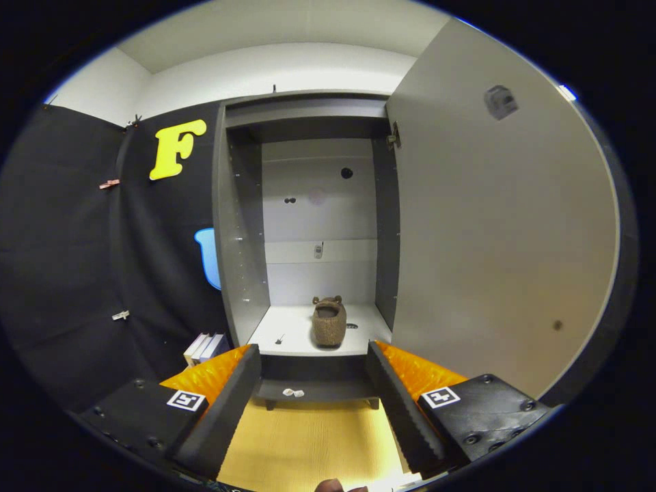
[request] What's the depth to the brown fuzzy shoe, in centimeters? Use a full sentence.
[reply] The camera is separated from the brown fuzzy shoe by 45.7 cm.
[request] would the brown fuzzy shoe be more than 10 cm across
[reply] no
